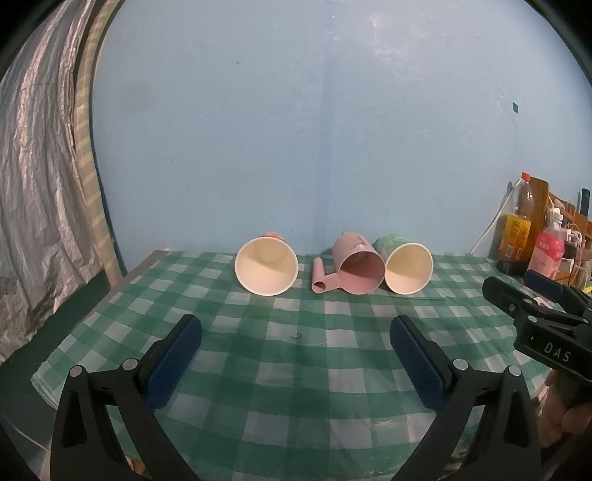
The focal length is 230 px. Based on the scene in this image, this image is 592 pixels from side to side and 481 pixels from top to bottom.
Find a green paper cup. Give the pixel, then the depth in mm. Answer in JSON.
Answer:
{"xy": [405, 263], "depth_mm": 386}

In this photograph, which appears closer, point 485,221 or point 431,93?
point 431,93

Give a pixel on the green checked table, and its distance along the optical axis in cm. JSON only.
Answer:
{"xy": [296, 370], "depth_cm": 20.4}

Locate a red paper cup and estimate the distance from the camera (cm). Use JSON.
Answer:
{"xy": [266, 266], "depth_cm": 39.9}

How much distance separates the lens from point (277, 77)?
0.334 m

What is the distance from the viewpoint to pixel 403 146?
0.387 metres

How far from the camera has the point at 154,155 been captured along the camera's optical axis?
0.379 meters

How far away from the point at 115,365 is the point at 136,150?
42.3 centimetres

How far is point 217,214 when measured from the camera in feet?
1.424

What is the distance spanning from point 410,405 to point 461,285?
310 mm

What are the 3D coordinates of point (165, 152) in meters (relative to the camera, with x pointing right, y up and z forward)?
(-0.261, 0.197, 0.379)

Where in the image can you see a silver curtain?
[33, 185]

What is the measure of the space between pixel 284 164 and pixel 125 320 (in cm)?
37.0

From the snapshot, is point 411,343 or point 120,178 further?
point 120,178

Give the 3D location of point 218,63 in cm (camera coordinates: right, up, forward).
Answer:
(-14.6, 36.2, 31.3)

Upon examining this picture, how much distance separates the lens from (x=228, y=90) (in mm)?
340

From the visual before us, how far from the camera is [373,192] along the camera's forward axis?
42.5 cm

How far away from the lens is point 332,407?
0.165 metres

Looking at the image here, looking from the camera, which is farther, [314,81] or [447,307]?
[314,81]

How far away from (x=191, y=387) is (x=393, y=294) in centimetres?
31.4

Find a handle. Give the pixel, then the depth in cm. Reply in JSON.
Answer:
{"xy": [318, 275], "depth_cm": 35.0}

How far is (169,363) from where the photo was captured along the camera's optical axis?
0.068 meters
